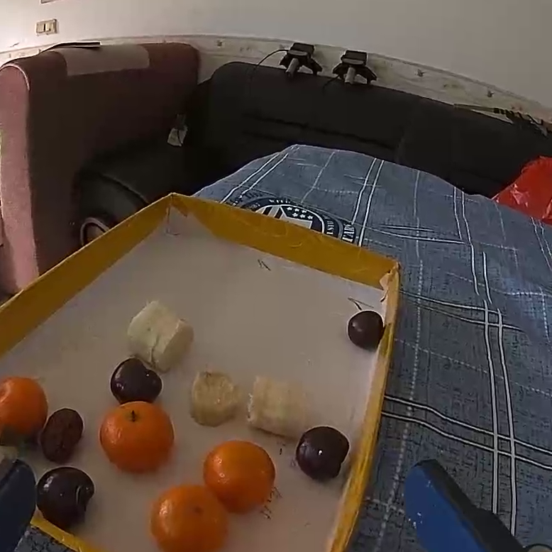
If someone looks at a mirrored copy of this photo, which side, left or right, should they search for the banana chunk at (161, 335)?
Right
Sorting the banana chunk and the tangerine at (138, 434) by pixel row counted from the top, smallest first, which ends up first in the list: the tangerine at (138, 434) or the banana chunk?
The banana chunk
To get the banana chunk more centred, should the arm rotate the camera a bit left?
Yes
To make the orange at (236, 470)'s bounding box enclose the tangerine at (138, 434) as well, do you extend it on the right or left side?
Left
